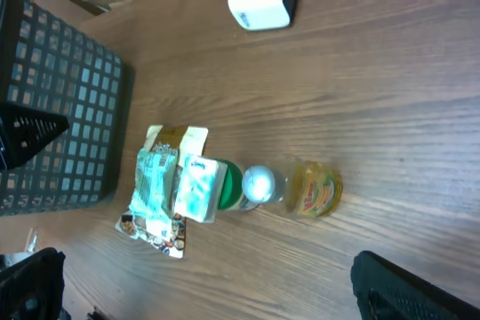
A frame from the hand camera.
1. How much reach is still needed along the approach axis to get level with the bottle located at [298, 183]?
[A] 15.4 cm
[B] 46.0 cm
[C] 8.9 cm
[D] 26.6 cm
[A]
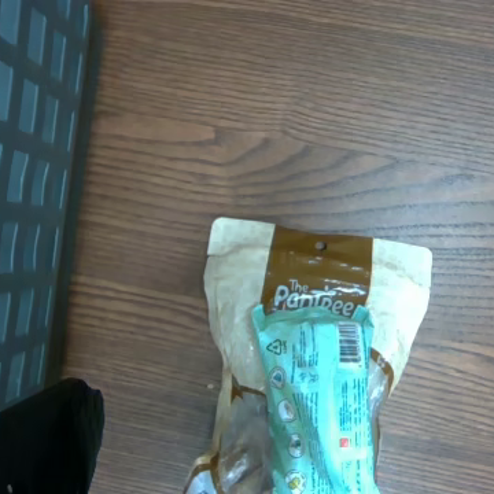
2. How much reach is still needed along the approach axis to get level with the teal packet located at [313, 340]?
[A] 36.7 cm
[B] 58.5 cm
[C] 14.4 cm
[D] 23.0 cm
[C]
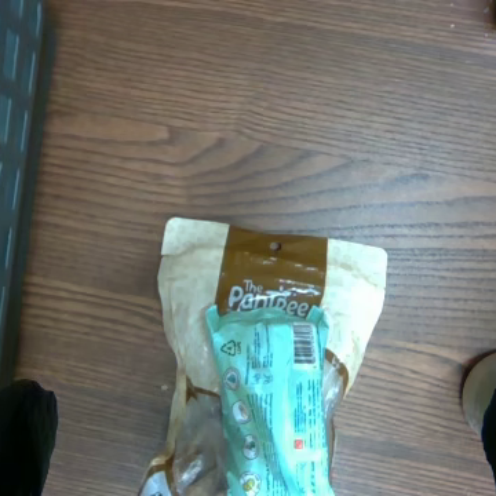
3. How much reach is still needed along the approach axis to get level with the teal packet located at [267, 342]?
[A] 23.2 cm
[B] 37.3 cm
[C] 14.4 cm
[C]
